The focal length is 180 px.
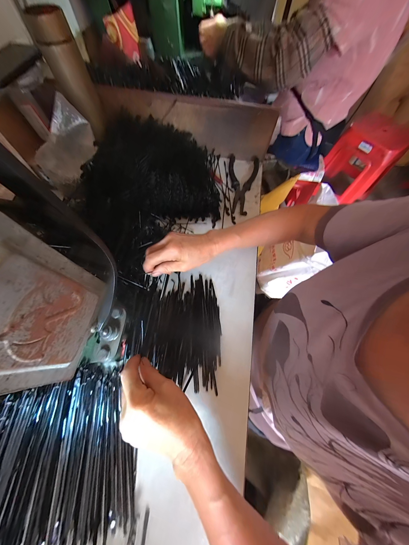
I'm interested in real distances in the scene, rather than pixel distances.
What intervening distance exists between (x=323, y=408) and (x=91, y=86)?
0.670 metres

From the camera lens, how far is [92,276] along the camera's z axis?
164mm

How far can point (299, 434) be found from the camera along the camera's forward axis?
0.191 metres

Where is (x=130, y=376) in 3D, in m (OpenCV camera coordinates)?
(-0.082, 0.115, 0.194)

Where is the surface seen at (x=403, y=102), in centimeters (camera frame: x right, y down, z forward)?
(119.8, -101.5, 105.8)

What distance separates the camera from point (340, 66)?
1.710ft

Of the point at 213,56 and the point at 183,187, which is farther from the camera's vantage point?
the point at 213,56

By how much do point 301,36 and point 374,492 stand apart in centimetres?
80.5

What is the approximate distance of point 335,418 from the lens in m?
0.166

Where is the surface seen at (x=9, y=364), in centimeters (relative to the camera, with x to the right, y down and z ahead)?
(-11.0, 5.2, 10.0)

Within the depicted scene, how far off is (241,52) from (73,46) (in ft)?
1.435

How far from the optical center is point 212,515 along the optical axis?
0.158 m

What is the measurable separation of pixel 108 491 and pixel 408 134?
162.8cm

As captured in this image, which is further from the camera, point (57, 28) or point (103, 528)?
point (57, 28)

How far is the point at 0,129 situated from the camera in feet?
1.378

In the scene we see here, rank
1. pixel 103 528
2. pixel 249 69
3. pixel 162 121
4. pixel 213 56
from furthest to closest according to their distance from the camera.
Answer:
pixel 213 56
pixel 249 69
pixel 162 121
pixel 103 528

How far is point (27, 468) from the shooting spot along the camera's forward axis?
21.5 cm

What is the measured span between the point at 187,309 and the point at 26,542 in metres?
0.312

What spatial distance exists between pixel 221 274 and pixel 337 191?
5.106 feet

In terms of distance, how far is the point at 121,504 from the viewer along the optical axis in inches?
8.84

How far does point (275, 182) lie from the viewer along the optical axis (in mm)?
710

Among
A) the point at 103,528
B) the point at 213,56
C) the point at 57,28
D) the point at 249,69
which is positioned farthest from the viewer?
the point at 213,56

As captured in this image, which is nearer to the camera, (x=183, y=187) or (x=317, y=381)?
(x=317, y=381)
